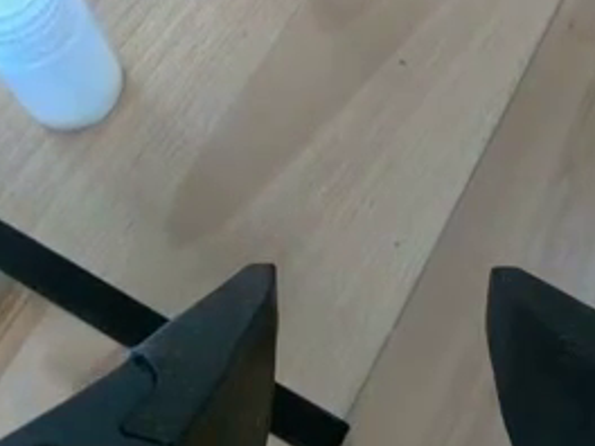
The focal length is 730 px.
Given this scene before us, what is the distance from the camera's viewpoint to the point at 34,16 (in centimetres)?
19.6

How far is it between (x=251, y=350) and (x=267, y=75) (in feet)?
0.566

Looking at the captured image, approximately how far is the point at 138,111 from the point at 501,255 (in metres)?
0.205

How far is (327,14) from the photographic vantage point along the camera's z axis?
0.248 metres

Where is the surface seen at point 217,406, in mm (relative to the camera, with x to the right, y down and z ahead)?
(-7, 16, 67)

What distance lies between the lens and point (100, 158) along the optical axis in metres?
0.238

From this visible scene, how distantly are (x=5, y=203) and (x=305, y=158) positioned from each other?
0.317 feet

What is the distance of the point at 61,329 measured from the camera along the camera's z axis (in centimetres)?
37.2

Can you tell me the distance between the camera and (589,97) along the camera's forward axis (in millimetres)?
388

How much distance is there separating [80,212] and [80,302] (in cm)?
3.1

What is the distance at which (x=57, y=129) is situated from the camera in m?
0.242

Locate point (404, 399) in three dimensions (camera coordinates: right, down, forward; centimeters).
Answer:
(5.1, 8.3, 34.7)

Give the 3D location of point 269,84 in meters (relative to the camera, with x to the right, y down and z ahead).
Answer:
(-0.009, -0.046, 0.240)

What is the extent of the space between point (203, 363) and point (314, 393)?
13.9cm

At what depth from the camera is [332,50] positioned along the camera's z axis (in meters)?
0.243

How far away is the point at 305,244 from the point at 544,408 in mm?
137

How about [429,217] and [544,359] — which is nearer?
[544,359]

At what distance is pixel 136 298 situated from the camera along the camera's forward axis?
221 mm

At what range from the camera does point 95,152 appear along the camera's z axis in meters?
0.239

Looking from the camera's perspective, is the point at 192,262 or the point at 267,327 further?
the point at 192,262

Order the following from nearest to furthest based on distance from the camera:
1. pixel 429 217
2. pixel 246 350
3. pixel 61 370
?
pixel 246 350 → pixel 429 217 → pixel 61 370

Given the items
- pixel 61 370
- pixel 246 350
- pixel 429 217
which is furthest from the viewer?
pixel 61 370

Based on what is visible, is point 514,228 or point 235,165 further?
point 514,228
